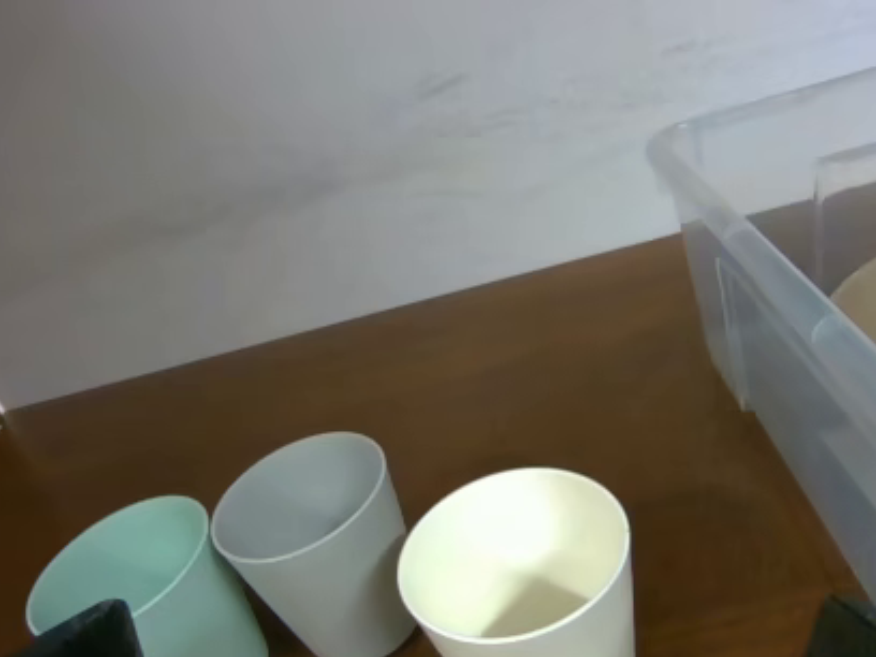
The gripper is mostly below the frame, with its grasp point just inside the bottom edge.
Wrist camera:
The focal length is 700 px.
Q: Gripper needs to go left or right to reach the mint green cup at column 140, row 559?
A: Left.
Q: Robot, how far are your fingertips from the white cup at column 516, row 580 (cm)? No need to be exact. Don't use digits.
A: Nineteen centimetres.
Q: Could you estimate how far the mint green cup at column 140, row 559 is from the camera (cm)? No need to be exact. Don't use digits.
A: Thirty-two centimetres.
